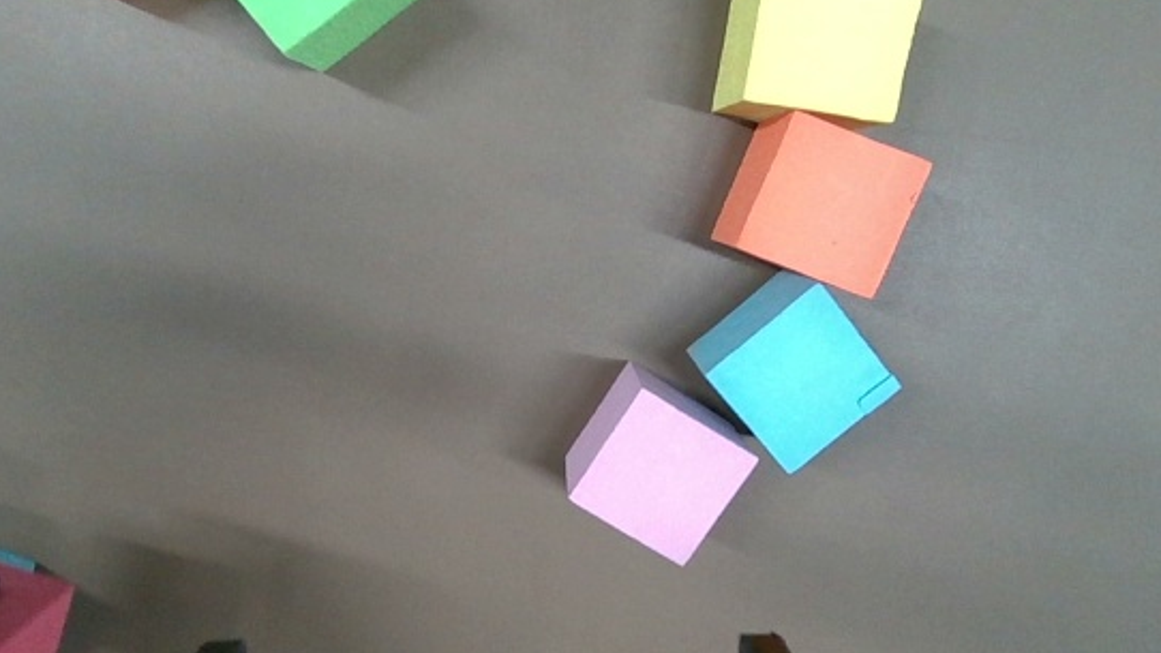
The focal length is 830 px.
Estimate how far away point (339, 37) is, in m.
0.353
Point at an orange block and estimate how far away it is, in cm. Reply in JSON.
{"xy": [821, 202], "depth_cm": 33.6}
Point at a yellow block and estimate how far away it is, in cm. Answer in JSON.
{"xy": [825, 35], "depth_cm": 32.3}
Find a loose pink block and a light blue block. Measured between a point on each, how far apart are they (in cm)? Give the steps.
Loose pink block: at (660, 465), depth ≈ 35.5 cm
Light blue block: at (793, 371), depth ≈ 35.0 cm
Offset across the image ≈ 6.9 cm
Depth offset = 35.5 − 35.0 = 0.5 cm
Straight-line distance = √(offset across the image² + depth offset²) = √(6.9² + 0.5²) = 6.9 cm
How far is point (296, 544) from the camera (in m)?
0.428
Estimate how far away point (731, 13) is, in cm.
37.3
